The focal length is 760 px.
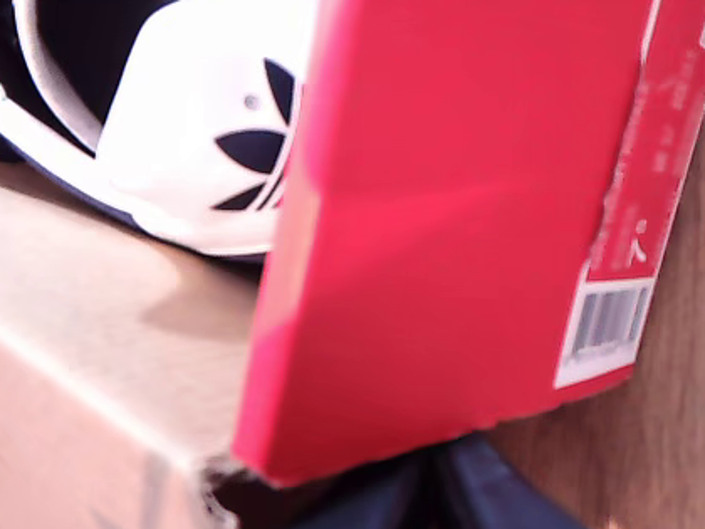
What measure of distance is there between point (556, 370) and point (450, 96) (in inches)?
2.35

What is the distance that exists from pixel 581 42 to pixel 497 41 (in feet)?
0.062

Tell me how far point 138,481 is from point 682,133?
0.110m

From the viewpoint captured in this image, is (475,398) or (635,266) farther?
(635,266)

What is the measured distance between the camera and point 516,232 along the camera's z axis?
104 mm

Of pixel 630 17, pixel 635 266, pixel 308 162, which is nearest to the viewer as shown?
pixel 308 162

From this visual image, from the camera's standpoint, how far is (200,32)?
14.1 centimetres

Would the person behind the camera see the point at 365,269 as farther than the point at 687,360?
No

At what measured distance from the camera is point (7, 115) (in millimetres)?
195

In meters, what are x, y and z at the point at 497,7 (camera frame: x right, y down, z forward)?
(0.017, -0.030, 0.087)

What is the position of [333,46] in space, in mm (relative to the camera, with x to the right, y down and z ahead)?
(-2, -22, 76)

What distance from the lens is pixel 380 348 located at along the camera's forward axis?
0.091 metres

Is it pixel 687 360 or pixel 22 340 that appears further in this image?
pixel 687 360

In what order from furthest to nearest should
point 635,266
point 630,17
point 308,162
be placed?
point 635,266 → point 630,17 → point 308,162

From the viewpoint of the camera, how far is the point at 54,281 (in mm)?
150

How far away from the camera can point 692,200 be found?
0.163 meters

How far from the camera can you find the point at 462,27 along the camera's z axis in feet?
0.277

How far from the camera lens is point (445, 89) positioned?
85 millimetres

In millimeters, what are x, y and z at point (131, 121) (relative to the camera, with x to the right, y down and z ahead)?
(-42, -27, 149)

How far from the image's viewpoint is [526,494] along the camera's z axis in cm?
9.4

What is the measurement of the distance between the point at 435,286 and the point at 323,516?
1.22 inches

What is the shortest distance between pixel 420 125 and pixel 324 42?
0.049 feet

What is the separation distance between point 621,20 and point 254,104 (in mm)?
69
